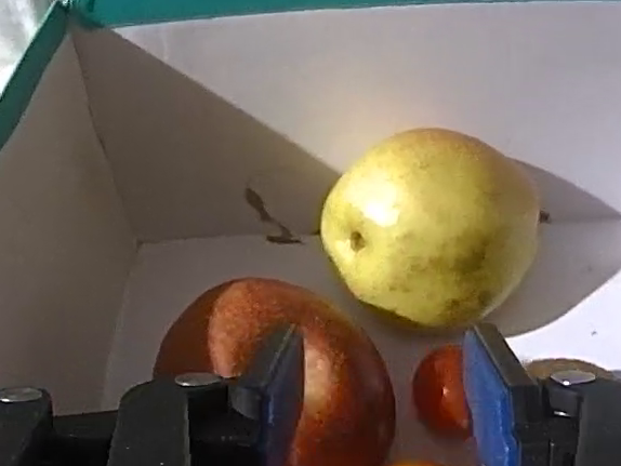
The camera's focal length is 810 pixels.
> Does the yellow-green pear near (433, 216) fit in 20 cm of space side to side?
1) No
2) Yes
2) Yes
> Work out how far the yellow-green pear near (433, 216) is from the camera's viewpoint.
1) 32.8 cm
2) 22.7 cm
2) 22.7 cm
